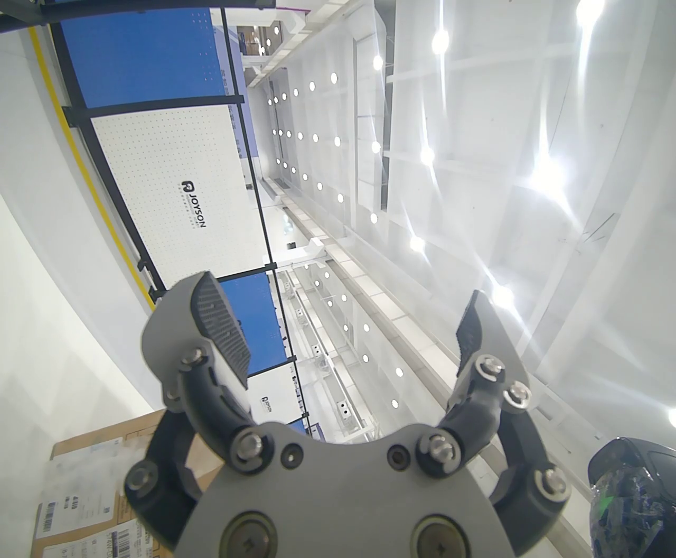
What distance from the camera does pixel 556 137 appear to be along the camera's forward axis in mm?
2884

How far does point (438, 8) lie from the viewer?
3.31m

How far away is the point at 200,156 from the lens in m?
1.91

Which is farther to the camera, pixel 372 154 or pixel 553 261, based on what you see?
pixel 372 154

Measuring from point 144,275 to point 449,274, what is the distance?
4756 mm

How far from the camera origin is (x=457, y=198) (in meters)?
4.36

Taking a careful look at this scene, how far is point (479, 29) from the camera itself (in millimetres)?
3072

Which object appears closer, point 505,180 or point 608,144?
point 608,144

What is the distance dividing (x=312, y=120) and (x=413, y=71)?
143.18 inches

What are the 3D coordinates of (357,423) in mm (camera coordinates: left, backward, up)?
(-322, -6134, -3546)

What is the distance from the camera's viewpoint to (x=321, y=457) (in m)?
0.05

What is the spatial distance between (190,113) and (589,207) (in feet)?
13.73

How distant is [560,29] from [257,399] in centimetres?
577.9

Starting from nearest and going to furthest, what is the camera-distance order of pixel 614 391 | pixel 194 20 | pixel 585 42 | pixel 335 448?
pixel 335 448 → pixel 194 20 → pixel 585 42 → pixel 614 391

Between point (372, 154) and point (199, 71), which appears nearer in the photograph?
point (199, 71)

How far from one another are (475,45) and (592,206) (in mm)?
2627

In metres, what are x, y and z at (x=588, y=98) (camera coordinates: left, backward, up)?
(-2.668, -2.469, 1.985)

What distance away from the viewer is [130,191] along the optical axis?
181.0 centimetres

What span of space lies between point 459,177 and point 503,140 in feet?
2.77

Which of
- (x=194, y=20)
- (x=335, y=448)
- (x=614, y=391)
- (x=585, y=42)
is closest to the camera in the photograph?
(x=335, y=448)

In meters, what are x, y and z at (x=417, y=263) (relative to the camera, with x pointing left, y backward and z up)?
(-1.628, -5.622, 0.334)

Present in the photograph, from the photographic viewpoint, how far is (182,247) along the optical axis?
2.13 metres

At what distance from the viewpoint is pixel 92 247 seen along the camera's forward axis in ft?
5.20
